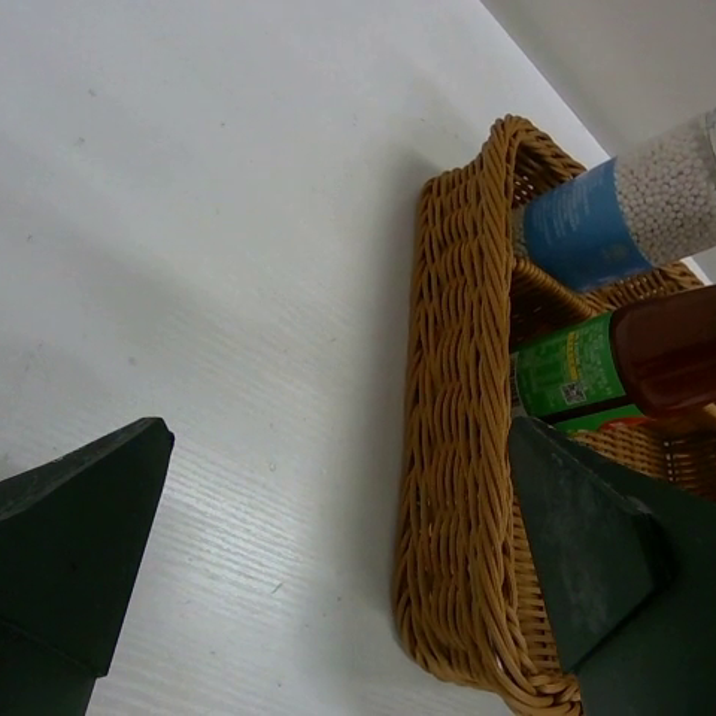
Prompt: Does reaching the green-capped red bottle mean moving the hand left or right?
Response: Right.

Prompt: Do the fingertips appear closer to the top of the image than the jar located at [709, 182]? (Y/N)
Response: N.

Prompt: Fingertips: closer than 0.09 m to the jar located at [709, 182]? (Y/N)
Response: N.

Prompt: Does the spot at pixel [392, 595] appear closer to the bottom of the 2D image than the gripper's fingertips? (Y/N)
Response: Y.

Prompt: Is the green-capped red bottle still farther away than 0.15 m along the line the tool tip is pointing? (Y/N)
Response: N.

